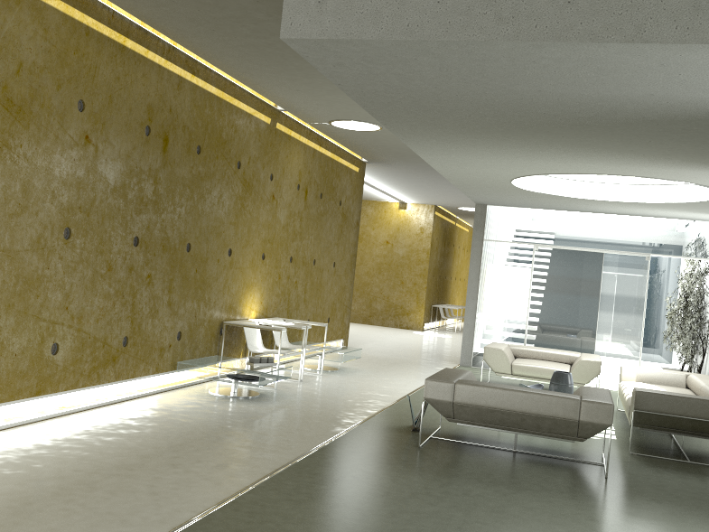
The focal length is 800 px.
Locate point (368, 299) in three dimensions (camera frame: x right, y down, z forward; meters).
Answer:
(0.36, 0.88, 21.20)

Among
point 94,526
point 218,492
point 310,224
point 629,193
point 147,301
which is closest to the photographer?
point 94,526

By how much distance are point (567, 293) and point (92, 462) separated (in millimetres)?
9307

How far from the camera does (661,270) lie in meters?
18.3

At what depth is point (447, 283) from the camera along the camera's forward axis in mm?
23943

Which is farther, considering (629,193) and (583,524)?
(629,193)

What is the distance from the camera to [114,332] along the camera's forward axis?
696 cm

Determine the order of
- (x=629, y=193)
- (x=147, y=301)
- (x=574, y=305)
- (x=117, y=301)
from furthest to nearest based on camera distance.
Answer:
(x=574, y=305) → (x=629, y=193) → (x=147, y=301) → (x=117, y=301)

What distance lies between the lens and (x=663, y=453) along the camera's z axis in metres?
7.42

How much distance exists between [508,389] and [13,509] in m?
3.75

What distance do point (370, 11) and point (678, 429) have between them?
4.91 metres

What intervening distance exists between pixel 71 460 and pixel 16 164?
2.07 meters

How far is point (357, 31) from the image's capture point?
14.9ft

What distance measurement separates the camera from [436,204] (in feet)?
67.9

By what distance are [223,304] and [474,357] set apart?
558cm

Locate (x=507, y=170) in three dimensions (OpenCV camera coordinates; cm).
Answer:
(174, -109, 913)

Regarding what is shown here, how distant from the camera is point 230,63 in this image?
788 cm

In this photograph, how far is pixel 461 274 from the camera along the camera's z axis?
86.6ft

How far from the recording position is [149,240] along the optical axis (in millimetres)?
7370

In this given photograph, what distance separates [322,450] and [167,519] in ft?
6.84

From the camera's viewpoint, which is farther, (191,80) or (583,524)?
(191,80)

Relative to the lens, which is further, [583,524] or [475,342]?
[475,342]

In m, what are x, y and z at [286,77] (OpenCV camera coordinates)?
(-0.70, -1.95, 8.22)
